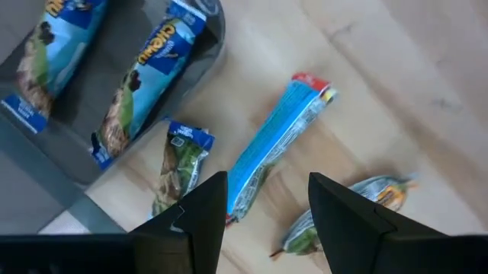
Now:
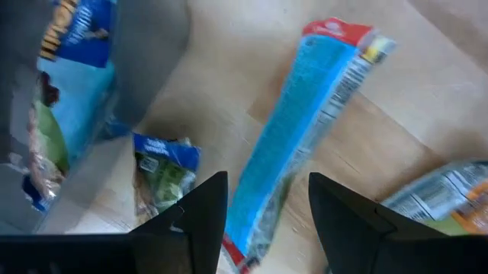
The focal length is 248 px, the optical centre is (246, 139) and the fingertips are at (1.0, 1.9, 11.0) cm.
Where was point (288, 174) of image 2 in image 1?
[268, 160]
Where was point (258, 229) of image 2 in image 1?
[242, 196]
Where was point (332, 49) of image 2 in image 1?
[305, 91]
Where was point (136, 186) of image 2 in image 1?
[166, 155]
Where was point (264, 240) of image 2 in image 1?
[244, 206]
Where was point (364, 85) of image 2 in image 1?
[322, 115]
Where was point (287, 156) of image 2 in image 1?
[269, 149]
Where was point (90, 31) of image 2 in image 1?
[168, 53]
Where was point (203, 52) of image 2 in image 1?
[229, 78]
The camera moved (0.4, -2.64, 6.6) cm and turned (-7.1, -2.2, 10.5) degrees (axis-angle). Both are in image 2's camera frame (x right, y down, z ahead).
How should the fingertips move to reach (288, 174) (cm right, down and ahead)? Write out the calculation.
Match in image 1: (268, 160)
Lens distortion: small
With the camera's turn undone = (268, 160) rotated by (7.1, 2.2, -10.5) degrees = (278, 124)
Disparity in y = 124 − 174 = -50 px
Pixels from centre = 124 − 139 = -15 px
Depth = (focal length × move down − pixels from centre × move ahead) / disparity = (248 × (-2.64) − (-15) × 6.6) / (-50) = (-654.72 − (-99)) / (-50) = -555.72 / (-50) = 11.1 cm
Right of the camera = (x − centre x) × depth / focal length = (288 − 246) × 11.1 / 248 = 1.9 cm
Down from the camera = (y − centre y) × depth / focal length = (174 − 139) × 11.1 / 248 = 1.6 cm
Offset = (right, down, depth) − fingertips = (1.9, 1.6, 11.1) − (1.0, 1.9, 11.0) = (0.9, -0.3, 0.1) cm
Between the fingers? yes
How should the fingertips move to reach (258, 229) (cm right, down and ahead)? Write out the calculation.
Match in image 1: (242, 196)
Lens distortion: small
With the camera's turn undone = (242, 196) rotated by (7.1, 2.2, -10.5) degrees = (259, 163)
Disparity in y = 163 − 229 = -66 px
Pixels from centre = 163 − 139 = 24 px
Depth = (focal length × move down − pixels from centre × move ahead) / disparity = (248 × (-2.64) − 24 × 6.6) / (-66) = (-654.72 − 158.4) / (-66) = -813.12 / (-66) = 12.3 cm
Right of the camera = (x − centre x) × depth / focal length = (258 − 246) × 12.3 / 248 = 0.6 cm
Down from the camera = (y − centre y) × depth / focal length = (229 − 139) × 12.3 / 248 = 4.5 cm
Offset = (right, down, depth) − fingertips = (0.6, 4.5, 12.3) − (1.0, 1.9, 11.0) = (-0.4, 2.6, 1.3) cm
Between the fingers? no
